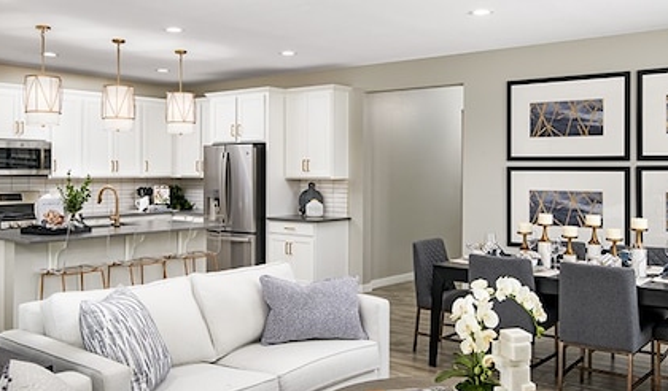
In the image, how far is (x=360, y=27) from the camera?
18.1ft

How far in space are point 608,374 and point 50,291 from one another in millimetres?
4257

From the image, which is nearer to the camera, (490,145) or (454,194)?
(490,145)

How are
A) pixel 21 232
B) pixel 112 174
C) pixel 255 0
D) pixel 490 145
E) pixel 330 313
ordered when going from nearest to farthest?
pixel 330 313 < pixel 255 0 < pixel 21 232 < pixel 490 145 < pixel 112 174

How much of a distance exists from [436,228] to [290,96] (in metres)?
2.85

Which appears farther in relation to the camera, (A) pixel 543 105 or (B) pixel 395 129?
(B) pixel 395 129

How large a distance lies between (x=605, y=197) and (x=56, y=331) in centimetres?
468

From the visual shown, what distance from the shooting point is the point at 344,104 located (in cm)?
754

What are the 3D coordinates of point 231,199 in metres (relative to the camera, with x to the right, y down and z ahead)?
(-1.21, 0.05, 7.75)

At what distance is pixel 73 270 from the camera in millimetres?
5391

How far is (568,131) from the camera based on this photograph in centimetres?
601

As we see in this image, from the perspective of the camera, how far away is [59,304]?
9.44ft

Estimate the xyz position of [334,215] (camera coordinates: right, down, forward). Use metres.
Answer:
(0.01, 0.24, 7.85)

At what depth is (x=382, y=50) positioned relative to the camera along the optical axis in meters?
6.53

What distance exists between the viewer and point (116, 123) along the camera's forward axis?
5.91 meters

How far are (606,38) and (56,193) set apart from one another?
20.2 feet

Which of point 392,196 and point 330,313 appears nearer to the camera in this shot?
point 330,313

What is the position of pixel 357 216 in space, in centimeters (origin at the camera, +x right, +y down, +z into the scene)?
(27, 25, 770)

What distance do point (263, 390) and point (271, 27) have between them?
11.2 feet

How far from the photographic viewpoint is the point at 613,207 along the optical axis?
579 cm

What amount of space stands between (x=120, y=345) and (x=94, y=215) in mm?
5881

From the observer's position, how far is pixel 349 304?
3684 mm

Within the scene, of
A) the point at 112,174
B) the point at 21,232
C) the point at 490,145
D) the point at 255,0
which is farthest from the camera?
the point at 112,174
